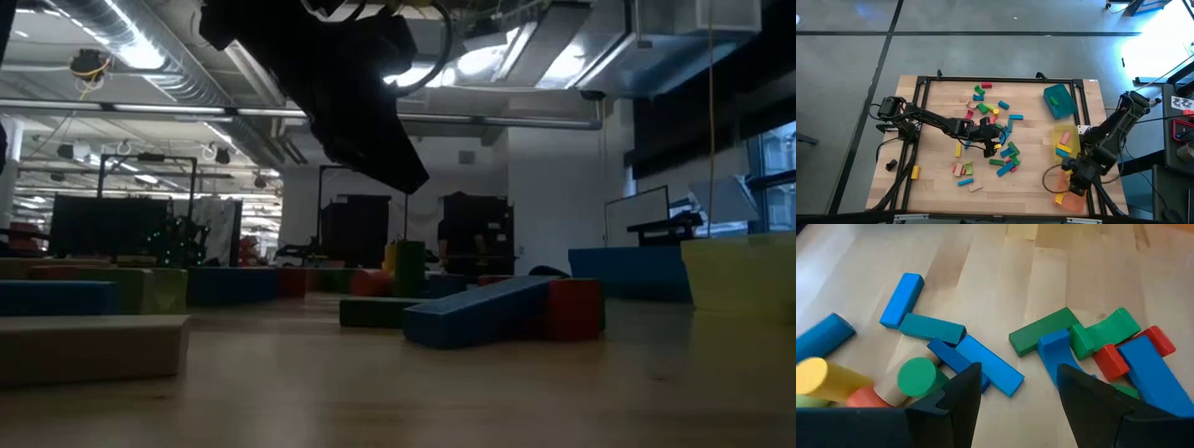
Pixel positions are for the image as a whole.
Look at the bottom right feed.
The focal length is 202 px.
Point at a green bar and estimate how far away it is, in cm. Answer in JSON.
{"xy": [1043, 331], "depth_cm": 21.5}
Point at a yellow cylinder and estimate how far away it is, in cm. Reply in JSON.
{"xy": [824, 378], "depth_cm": 15.7}
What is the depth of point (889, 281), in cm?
27.7
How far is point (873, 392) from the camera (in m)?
0.19
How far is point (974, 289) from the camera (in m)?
0.26
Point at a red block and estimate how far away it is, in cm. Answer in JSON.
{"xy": [1110, 361], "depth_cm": 18.8}
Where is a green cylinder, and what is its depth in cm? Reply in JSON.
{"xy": [917, 376], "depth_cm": 15.4}
